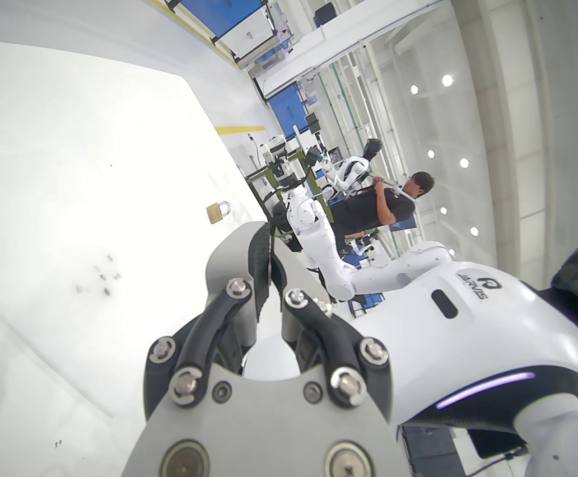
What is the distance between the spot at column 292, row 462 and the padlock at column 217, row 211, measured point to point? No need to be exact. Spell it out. Five hundred twenty millimetres
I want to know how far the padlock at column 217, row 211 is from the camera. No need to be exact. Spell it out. Five hundred thirty-one millimetres
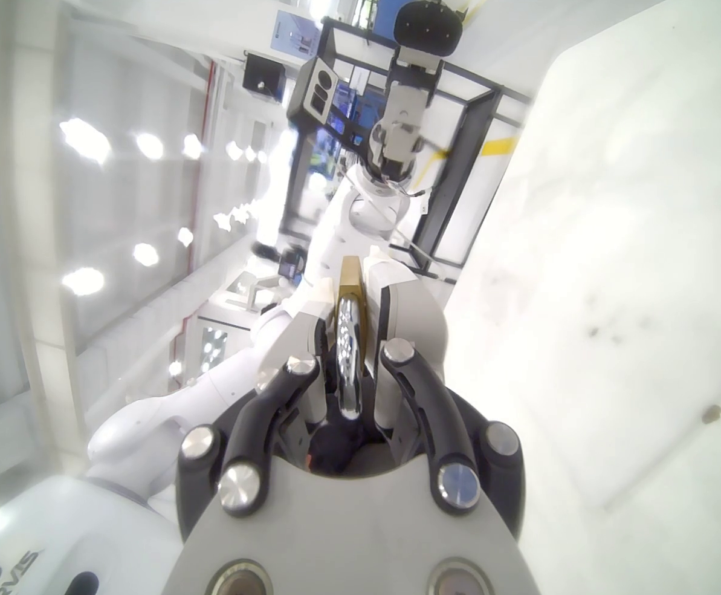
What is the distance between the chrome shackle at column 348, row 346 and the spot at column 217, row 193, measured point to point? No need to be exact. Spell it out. Six thousand two hundred twenty-four millimetres
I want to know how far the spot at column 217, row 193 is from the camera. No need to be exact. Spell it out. Five thousand three hundred thirty millimetres
